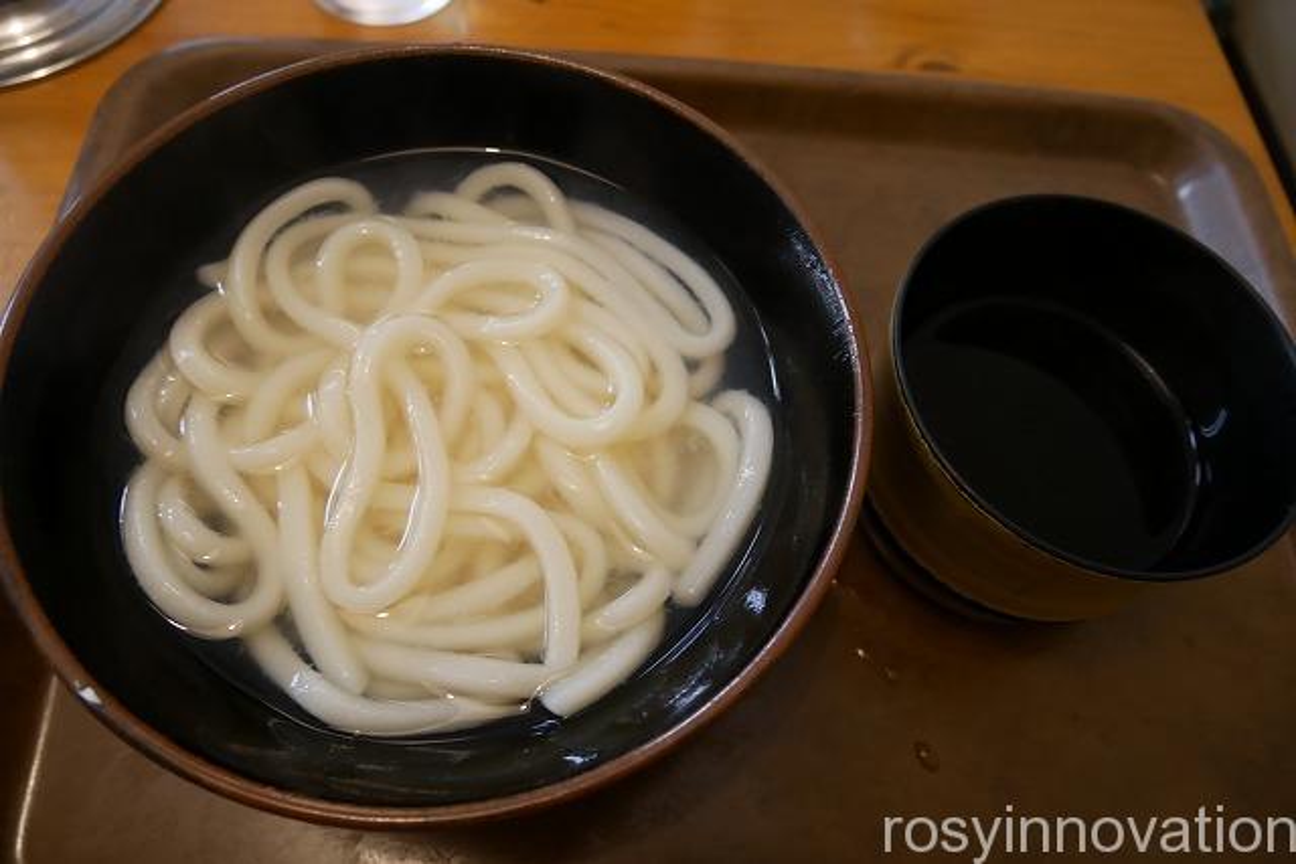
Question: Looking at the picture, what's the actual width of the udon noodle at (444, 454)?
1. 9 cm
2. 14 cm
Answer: 2.

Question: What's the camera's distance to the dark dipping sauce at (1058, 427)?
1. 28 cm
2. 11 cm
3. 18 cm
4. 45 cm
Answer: 1.

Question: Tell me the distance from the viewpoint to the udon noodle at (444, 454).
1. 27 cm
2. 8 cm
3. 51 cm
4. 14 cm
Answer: 1.

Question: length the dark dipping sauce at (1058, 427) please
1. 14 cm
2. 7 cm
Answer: 2.

